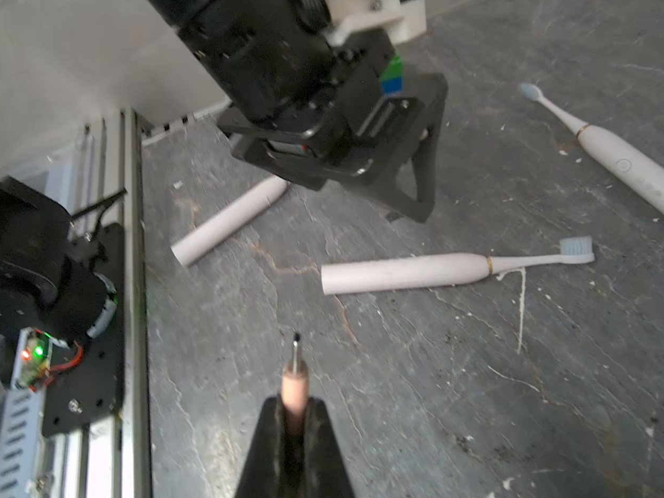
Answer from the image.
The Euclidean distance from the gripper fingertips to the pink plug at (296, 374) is 0.7 in.
